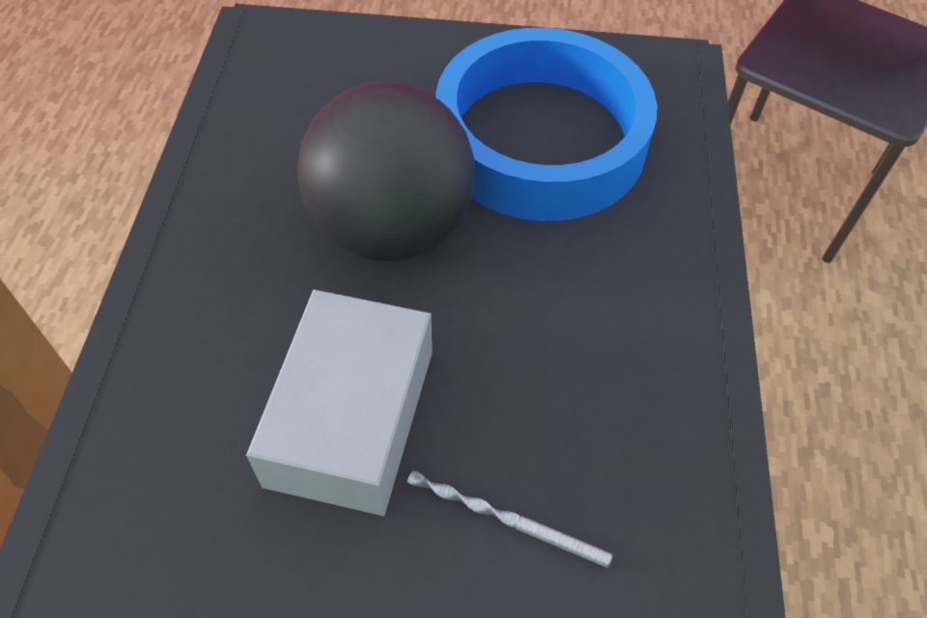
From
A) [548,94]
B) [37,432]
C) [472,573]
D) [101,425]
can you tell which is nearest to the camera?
[472,573]

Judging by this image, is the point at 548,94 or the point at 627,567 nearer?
the point at 627,567

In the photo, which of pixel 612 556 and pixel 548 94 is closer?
pixel 612 556

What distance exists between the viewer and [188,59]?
2.620 metres

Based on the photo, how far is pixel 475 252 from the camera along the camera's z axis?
0.338 m

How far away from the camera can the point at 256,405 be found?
0.979 ft

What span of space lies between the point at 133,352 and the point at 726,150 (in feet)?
0.859

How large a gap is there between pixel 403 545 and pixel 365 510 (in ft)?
0.055

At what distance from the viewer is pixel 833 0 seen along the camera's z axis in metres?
2.101

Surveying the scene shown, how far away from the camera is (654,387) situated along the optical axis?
305 millimetres

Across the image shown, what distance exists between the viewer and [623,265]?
0.336 m

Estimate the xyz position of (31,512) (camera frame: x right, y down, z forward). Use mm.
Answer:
(-142, 67, 275)

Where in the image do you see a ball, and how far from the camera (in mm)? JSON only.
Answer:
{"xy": [386, 171], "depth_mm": 283}

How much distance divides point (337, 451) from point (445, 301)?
87 millimetres

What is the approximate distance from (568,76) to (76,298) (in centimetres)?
201.2

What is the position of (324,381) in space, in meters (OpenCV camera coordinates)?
(-0.045, 0.024, 0.272)

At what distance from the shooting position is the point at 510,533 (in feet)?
0.899

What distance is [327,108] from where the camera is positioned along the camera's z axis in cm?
29.8
